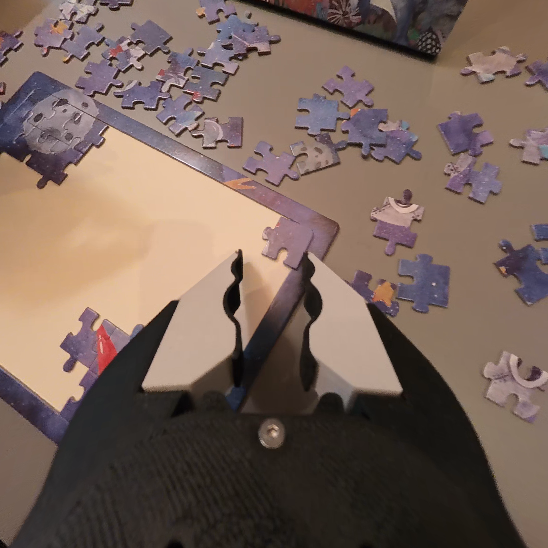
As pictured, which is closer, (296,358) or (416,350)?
(416,350)

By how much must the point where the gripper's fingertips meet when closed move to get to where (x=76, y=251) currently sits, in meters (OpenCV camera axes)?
(-0.146, -0.002, 0.017)

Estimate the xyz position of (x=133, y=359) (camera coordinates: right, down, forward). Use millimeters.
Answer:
(-42, 26, 69)

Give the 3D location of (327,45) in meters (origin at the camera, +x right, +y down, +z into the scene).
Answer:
(0.046, -0.194, 0.196)

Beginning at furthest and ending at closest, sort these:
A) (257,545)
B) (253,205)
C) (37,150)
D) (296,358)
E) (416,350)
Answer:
(37,150)
(253,205)
(296,358)
(416,350)
(257,545)

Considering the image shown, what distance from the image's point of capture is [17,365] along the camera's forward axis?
15.6 cm

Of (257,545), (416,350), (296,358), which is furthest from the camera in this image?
(296,358)

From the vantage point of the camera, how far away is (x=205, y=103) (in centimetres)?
19.2

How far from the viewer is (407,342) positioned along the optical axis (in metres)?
0.076

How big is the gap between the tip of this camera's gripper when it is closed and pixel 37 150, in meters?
0.218

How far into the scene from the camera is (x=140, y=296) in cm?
16.1

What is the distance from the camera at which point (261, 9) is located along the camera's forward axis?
208mm

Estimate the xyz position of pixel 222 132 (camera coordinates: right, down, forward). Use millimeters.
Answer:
(-41, -112, 183)

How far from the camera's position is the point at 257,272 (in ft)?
0.524

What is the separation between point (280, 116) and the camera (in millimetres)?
185

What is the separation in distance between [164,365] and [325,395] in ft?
0.153

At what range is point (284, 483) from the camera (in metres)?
0.043

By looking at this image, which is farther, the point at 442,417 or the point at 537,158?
the point at 537,158

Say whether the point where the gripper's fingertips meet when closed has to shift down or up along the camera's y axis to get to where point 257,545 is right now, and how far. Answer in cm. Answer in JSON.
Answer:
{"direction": "down", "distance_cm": 5.8}

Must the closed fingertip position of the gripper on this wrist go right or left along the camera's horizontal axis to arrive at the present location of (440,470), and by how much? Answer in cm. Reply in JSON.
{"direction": "right", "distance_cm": 3.5}

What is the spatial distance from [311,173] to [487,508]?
0.584 feet

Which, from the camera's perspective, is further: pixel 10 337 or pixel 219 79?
pixel 219 79

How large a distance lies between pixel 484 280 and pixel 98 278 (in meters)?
0.264

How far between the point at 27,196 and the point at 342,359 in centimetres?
25.8

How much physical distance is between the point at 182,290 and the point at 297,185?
11.4 centimetres

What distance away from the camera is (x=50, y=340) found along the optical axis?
0.518ft

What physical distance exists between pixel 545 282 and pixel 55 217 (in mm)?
345
